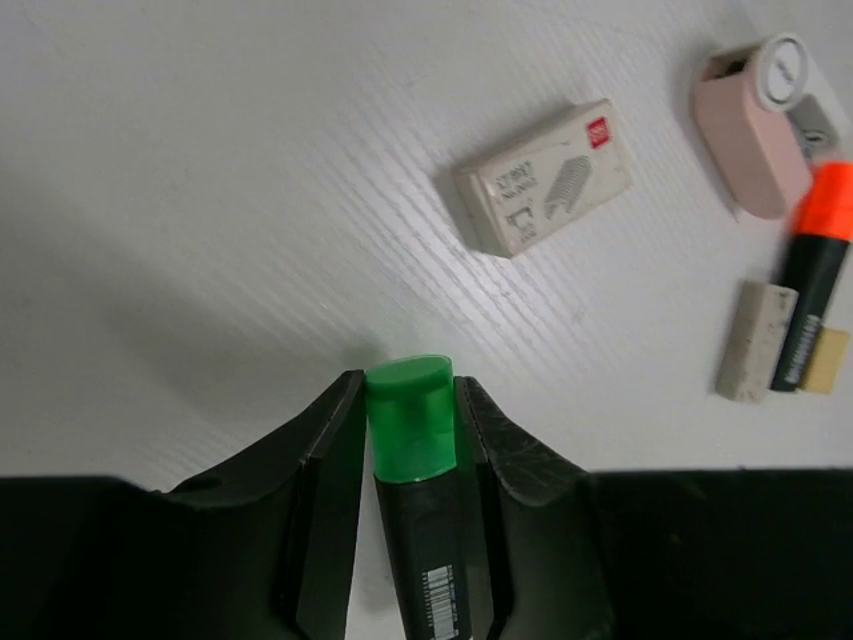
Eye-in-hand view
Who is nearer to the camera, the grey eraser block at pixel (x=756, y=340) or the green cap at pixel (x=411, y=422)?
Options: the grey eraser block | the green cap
the green cap
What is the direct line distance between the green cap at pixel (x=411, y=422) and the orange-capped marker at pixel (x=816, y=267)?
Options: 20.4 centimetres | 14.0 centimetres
20.4 centimetres
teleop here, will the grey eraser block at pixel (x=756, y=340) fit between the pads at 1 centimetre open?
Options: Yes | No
No
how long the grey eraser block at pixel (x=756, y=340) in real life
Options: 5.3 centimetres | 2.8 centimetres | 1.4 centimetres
5.3 centimetres
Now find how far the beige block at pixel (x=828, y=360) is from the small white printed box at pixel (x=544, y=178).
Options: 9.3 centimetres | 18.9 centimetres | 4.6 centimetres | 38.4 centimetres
18.9 centimetres
